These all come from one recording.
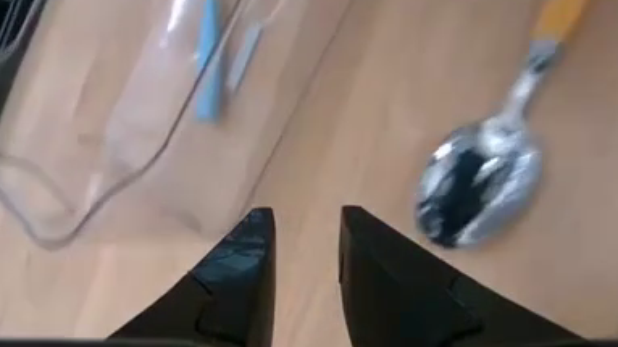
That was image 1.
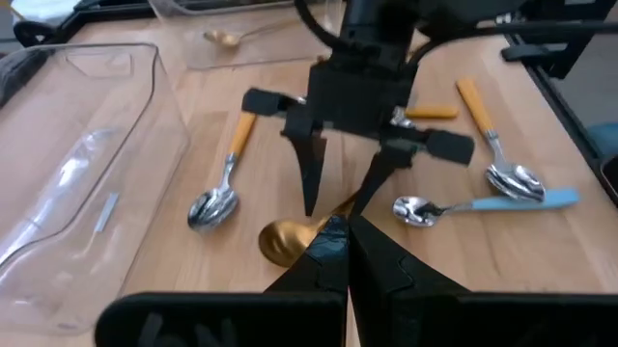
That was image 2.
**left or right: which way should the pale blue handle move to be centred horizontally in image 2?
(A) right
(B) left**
(B)

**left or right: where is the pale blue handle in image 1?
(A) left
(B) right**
(A)

